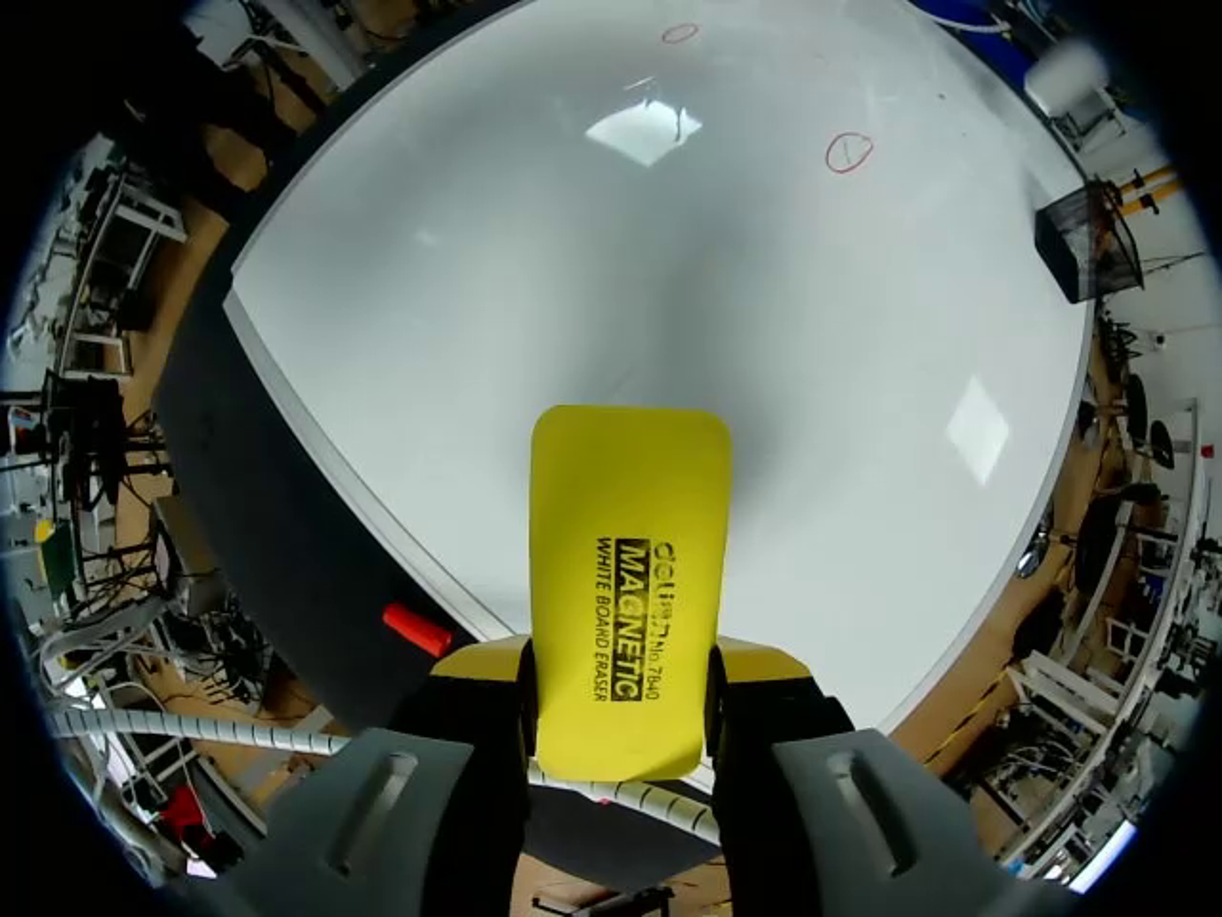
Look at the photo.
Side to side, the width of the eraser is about 4.3cm.
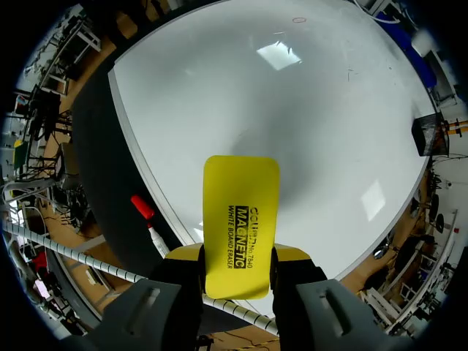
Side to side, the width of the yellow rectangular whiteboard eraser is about 4.4cm.
